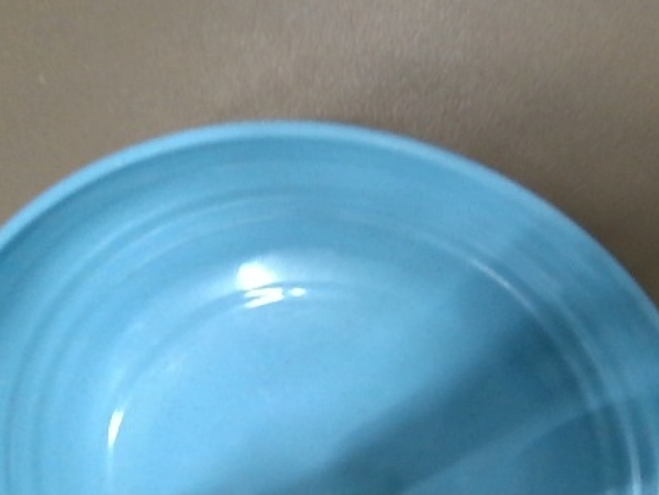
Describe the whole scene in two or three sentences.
A round, glossy blue dish fills most of the view, cut off by the edges of the photo. It has raised rings inside, bright reflections of light and a shadow across its right side. It sits on a plain brownish surface, and the picture is slightly blurry.
Camera distance of the blue plate at <261, 292> in millimeters? Reply in plain English.
Approximately 161 mm.
Say whether the point at <139, 173> sits closer to the lens than the point at <105, 65> does. Return a boolean.
true
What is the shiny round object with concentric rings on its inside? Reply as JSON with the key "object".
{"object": "bowl or deep plate"}
is the camera less than 100 mm away from the point at <215, 19>
Return a boolean.
false
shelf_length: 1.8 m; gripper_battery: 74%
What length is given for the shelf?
1.8 m
